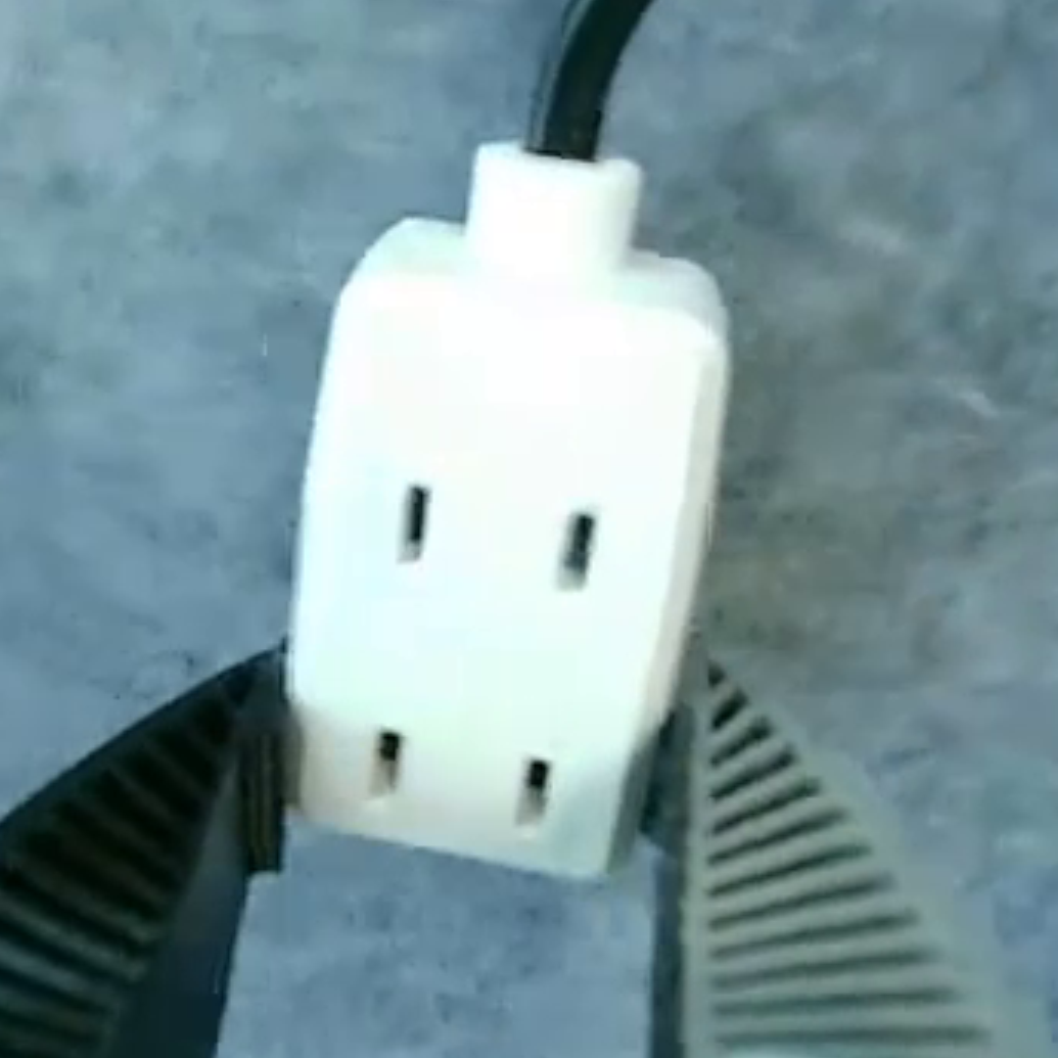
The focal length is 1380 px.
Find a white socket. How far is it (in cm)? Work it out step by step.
Location: (516, 507)
Edge pixels: (447, 850), (566, 161)
Size in pixels = sqrt((566 - 447)**2 + (850 - 161)**2) = 699 px
True size ~ 6.0 cm
Distance from the camera = focal length * true size / size in pixels = 1380 * 6.0 / 699 = 11.8 cm
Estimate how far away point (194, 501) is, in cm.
15.3
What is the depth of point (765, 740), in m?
0.112
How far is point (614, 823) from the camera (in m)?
0.120
